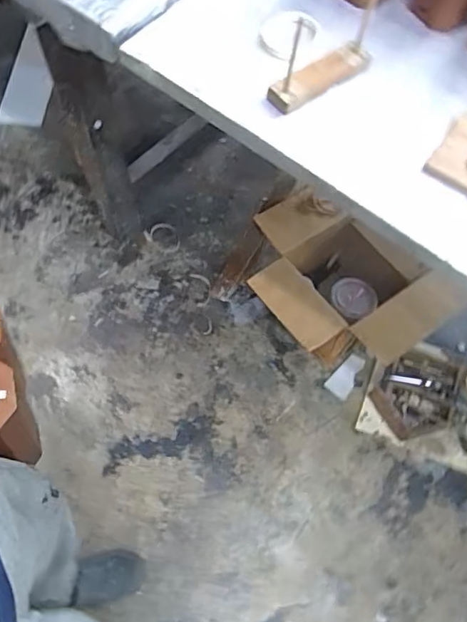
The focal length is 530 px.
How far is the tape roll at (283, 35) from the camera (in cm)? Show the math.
Edges: (258, 35), (316, 35)
Physical size ≈ 8.9 cm
Size in pixels = 316 - 258 = 58 px
Depth = focal length * physical size / size in pixels = 530 * 8.9 / 58 = 81.3 cm
